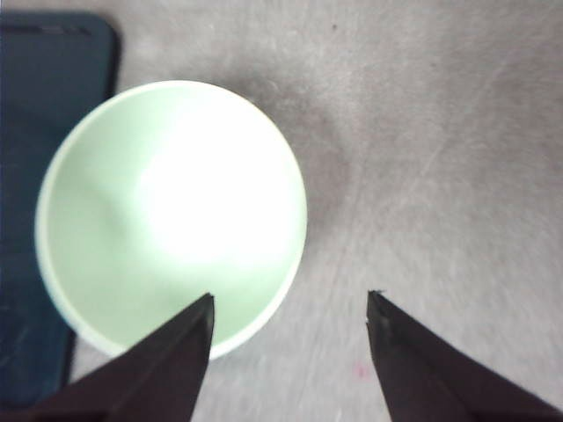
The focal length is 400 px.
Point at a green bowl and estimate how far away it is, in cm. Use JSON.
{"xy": [171, 215], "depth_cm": 25.2}
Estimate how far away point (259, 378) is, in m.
0.234
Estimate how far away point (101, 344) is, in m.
0.195
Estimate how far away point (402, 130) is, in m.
0.235
